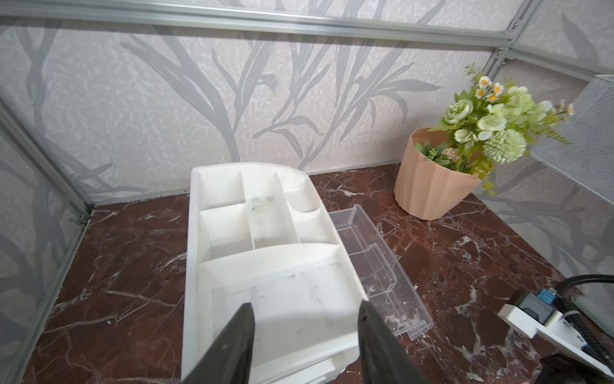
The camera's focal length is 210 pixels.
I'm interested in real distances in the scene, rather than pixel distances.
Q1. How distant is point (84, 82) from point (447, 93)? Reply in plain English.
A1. About 97.6 cm, straight-line.

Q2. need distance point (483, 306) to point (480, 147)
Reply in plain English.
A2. ~32.5 cm

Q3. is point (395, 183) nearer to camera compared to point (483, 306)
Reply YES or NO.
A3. NO

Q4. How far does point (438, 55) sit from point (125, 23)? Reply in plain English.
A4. That's roughly 76.0 cm.

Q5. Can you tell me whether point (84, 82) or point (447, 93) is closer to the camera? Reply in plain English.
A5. Point (84, 82) is the nearer one.

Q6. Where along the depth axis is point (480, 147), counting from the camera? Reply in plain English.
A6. About 45.9 cm from the camera.

